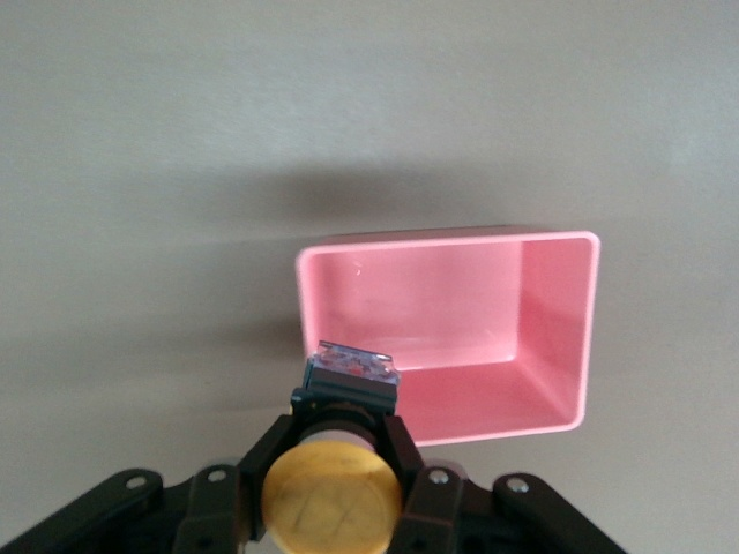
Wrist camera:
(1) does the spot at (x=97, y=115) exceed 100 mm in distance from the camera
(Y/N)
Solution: Y
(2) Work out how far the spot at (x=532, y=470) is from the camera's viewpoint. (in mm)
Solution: It's about 335 mm away.
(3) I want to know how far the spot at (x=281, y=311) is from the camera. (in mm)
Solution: It's 282 mm away.
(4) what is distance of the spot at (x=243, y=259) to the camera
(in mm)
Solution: The camera is 271 mm from the spot at (x=243, y=259).
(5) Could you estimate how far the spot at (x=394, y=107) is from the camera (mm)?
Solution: Somewhere near 259 mm.
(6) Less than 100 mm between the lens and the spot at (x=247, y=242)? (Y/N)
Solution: N
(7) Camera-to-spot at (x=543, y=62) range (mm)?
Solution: About 262 mm.
